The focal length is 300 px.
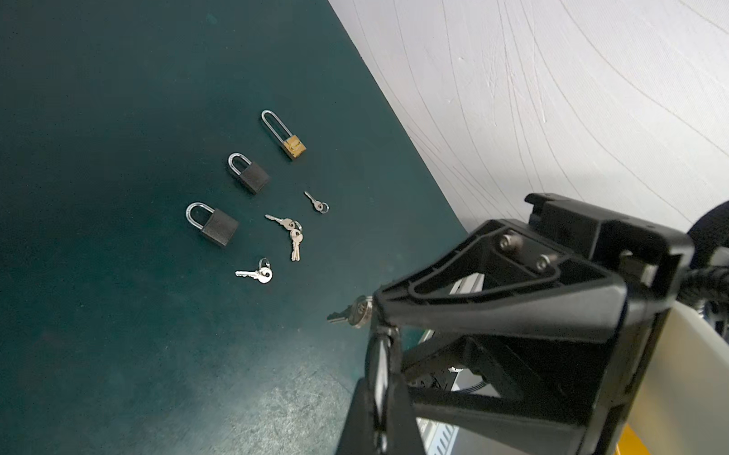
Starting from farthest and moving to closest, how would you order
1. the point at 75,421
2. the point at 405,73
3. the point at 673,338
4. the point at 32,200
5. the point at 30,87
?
the point at 405,73, the point at 30,87, the point at 32,200, the point at 75,421, the point at 673,338

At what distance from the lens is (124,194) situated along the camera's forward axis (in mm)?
301

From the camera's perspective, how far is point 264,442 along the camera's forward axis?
30.7 centimetres

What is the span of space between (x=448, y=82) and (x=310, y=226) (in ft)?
1.39

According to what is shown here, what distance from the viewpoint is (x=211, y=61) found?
0.41 meters

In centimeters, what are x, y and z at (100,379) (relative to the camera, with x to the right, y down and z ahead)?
(-20.9, 11.3, 25.0)

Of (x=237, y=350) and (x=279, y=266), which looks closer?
(x=237, y=350)

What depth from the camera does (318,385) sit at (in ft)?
1.18

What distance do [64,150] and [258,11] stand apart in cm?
35.5

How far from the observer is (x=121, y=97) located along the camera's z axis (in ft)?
1.07

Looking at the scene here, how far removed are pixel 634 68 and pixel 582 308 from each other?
1.864 feet

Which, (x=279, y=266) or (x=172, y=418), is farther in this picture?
(x=279, y=266)

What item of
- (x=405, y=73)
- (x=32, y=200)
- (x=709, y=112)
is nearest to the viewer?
(x=32, y=200)

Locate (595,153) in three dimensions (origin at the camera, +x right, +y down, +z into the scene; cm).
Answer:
(41.8, -12.5, 53.4)

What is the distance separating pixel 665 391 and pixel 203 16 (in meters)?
0.56

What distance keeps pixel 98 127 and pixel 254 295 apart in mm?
216

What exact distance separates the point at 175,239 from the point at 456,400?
11.98 inches

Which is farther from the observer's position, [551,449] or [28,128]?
[28,128]

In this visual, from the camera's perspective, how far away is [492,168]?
2.126ft

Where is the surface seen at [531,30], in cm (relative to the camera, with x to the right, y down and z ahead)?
(28.9, -31.9, 51.3)

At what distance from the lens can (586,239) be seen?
12.2 cm

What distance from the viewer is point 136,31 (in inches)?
14.16

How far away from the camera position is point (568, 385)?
0.12m
